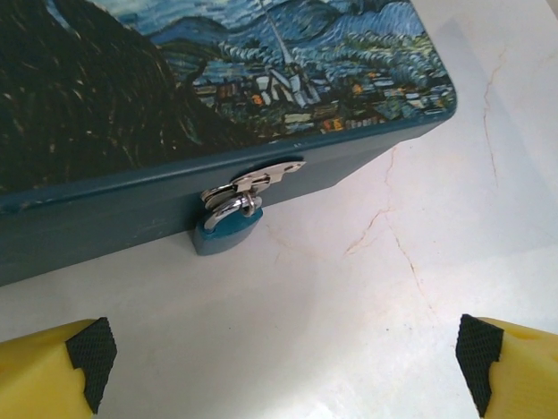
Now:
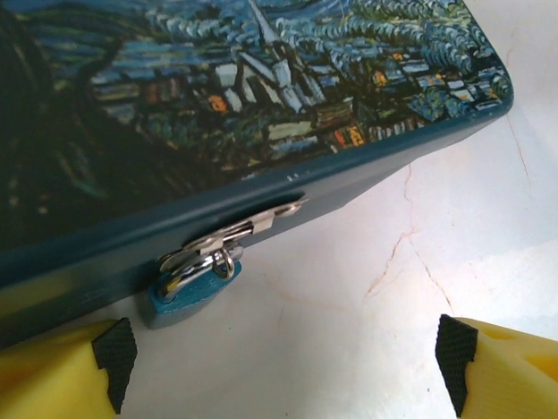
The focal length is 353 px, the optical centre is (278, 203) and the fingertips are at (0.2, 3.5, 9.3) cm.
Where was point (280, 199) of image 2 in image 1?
[288, 157]
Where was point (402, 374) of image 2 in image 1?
[368, 315]
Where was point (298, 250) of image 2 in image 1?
[298, 213]
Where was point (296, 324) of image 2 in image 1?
[290, 266]
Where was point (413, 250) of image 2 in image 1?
[387, 224]
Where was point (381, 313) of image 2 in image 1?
[356, 267]
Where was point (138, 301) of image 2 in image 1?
[191, 234]
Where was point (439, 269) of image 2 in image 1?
[407, 242]
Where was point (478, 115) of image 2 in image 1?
[425, 118]
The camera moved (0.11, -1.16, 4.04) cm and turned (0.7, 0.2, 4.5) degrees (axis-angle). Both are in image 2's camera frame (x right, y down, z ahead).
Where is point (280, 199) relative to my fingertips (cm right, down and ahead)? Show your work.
Match in image 1: (288, 157)
Lens distortion: small
Without the rotation = (288, 157) rotated by (-0.7, -0.2, -4.5) degrees = (283, 161)
Shift in y = 161 - 199 = -38 px
Pixels from centre = 161 - 203 = -42 px
Depth = (focal length * move down - pixels from centre * move ahead) / shift = (353 * (-1.16) - (-42) * 4.04) / (-38) = (-409.48 - (-169.68)) / (-38) = -239.8 / (-38) = 6.3 cm
Right of the camera = (x - centre x) * depth / focal length = (280 - 278) * 6.3 / 353 = 0.0 cm
Down from the camera = (y - centre y) * depth / focal length = (199 - 203) * 6.3 / 353 = -0.1 cm
From the fingertips = (right, down, depth) - fingertips = (0.0, -0.1, 6.3) - (0.2, 3.5, 9.3) = (-0.2, -3.6, -3.0) cm
Would the fingertips close on that exact spot? no
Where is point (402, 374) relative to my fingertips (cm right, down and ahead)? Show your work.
Match in image 1: (368, 315)
Lens distortion: small
Without the rotation = (368, 315) rotated by (-0.7, -0.2, -4.5) degrees = (376, 312)
Shift in y = 312 - 374 = -62 px
Pixels from centre = 312 - 203 = 109 px
Depth = (focal length * move down - pixels from centre * move ahead) / shift = (353 * (-1.16) - 109 * 4.04) / (-62) = (-409.48 - 440.36) / (-62) = -849.84 / (-62) = 13.7 cm
Right of the camera = (x - centre x) * depth / focal length = (402 - 278) * 13.7 / 353 = 4.8 cm
Down from the camera = (y - centre y) * depth / focal length = (374 - 203) * 13.7 / 353 = 6.6 cm
From the fingertips = (right, down, depth) - fingertips = (4.8, 6.6, 13.7) - (0.2, 3.5, 9.3) = (4.6, 3.1, 4.4) cm
Would the fingertips close on that exact spot? no
